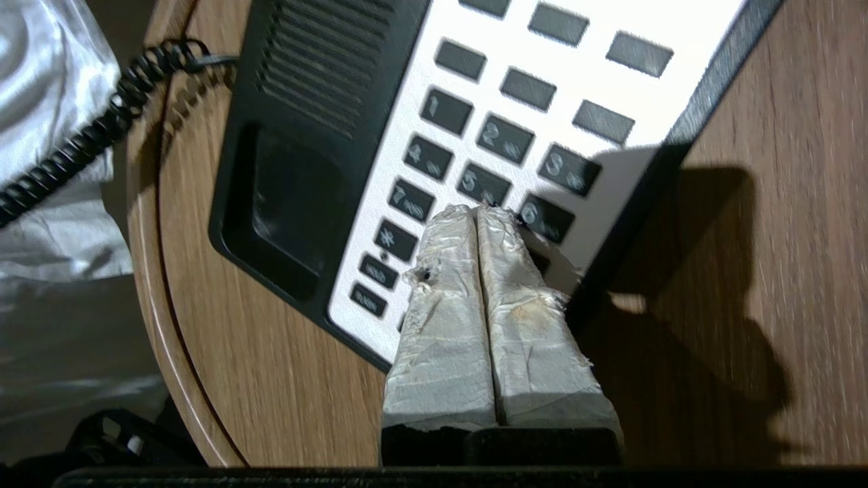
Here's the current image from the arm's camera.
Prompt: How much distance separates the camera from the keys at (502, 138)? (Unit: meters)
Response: The camera is 0.119 m from the keys at (502, 138).

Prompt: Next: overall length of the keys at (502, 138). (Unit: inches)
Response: Maybe 0.5 in.

